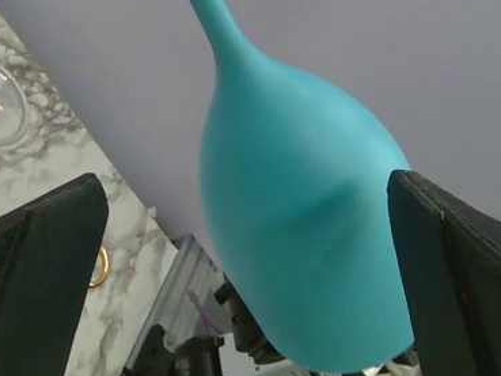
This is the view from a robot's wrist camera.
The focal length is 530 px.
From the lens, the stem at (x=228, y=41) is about 15cm away.
